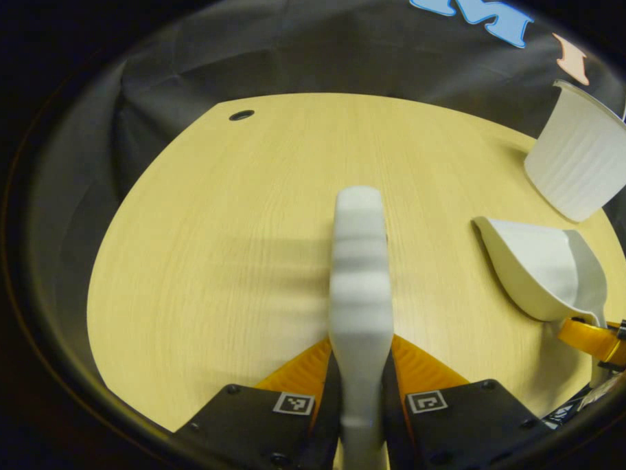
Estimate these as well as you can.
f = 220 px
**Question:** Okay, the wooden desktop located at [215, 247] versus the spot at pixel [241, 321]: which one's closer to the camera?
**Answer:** The spot at pixel [241, 321].

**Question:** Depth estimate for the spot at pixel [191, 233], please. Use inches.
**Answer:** ~8.6 inches.

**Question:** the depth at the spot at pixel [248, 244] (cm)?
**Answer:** ~20.4 centimetres.

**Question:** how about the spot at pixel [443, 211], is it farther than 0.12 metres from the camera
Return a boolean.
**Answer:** True

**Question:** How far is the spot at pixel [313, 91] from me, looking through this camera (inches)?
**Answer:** ~17.8 inches.

